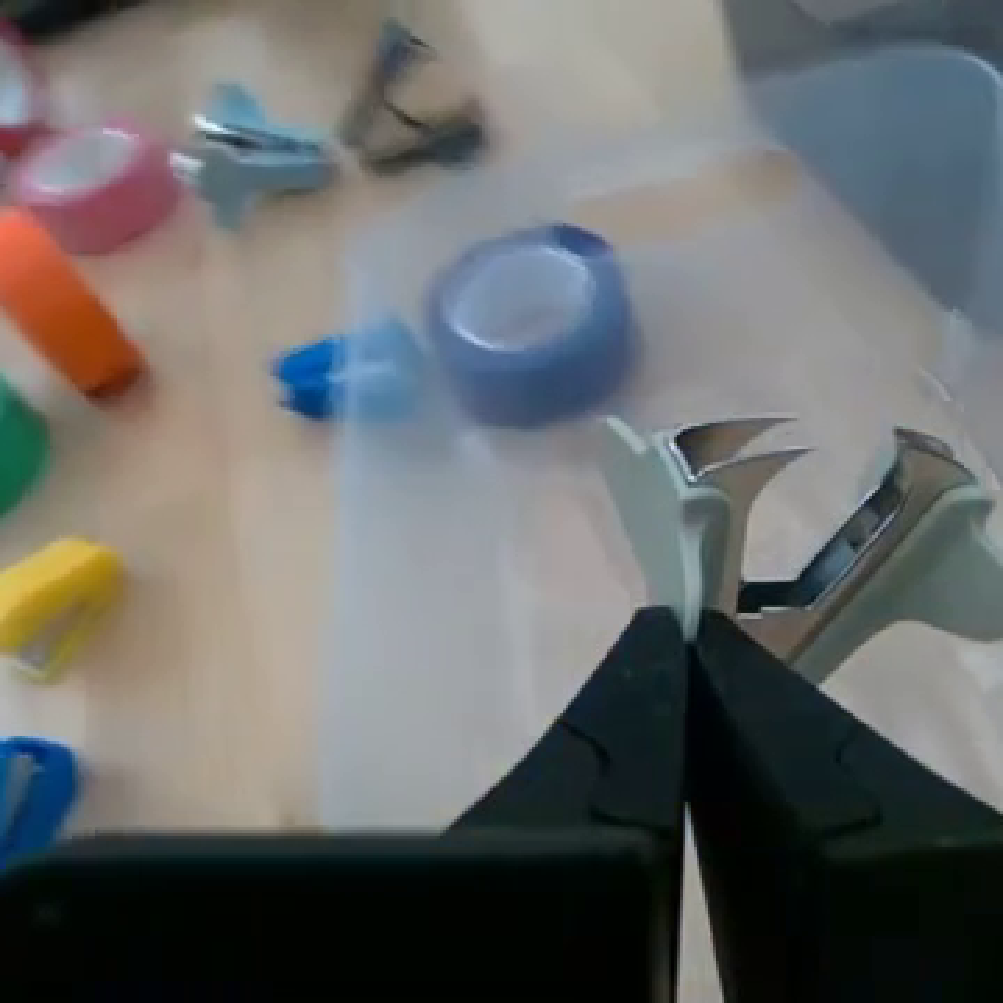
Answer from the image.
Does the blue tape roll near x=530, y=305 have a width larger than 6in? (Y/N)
N
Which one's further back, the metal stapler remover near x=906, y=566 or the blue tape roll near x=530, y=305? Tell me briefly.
The blue tape roll, by depth.
